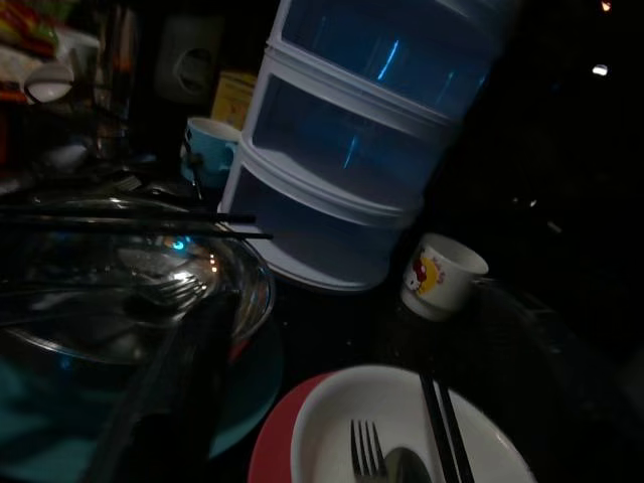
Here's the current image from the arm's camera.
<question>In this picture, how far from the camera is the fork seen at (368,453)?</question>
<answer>262 mm.</answer>
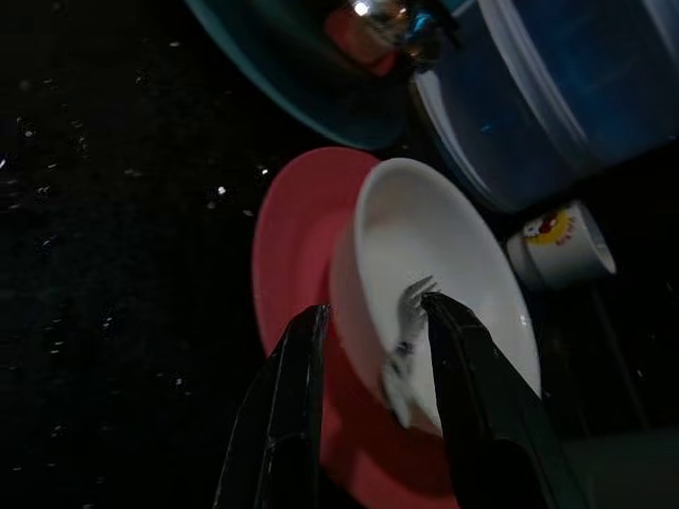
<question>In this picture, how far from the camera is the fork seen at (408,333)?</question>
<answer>221 mm.</answer>
